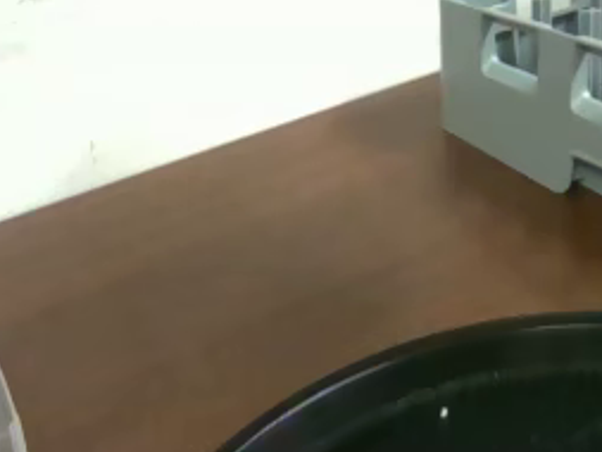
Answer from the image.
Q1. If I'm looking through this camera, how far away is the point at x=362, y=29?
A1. 0.701 m.

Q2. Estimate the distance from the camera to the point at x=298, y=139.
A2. 0.662 m.

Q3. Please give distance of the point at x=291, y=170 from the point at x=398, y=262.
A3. 0.170 m.

